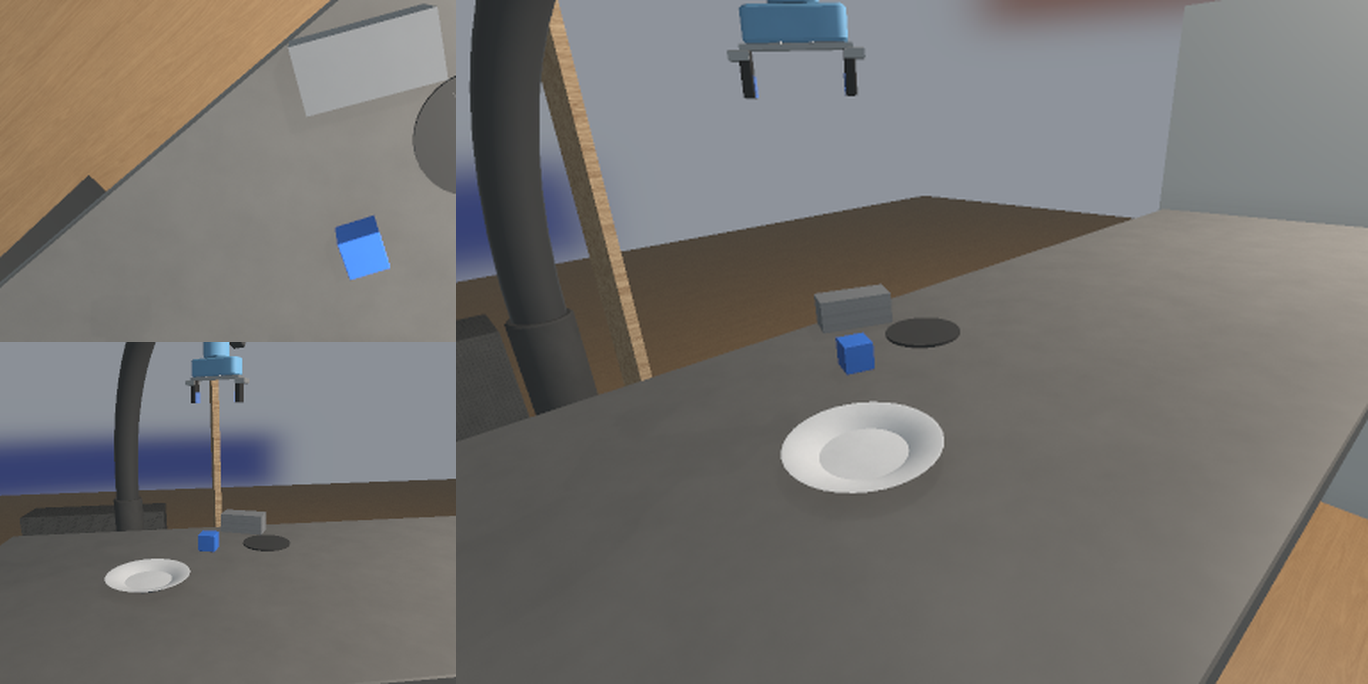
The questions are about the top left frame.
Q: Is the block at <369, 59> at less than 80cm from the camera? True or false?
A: True.
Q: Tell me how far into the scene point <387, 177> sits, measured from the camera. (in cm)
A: 44.3cm.
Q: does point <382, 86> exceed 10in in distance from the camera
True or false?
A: True.
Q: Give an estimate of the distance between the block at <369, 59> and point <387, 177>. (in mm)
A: 112mm.
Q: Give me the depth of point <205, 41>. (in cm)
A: 113.4cm.
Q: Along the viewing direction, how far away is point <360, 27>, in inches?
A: 14.5in.
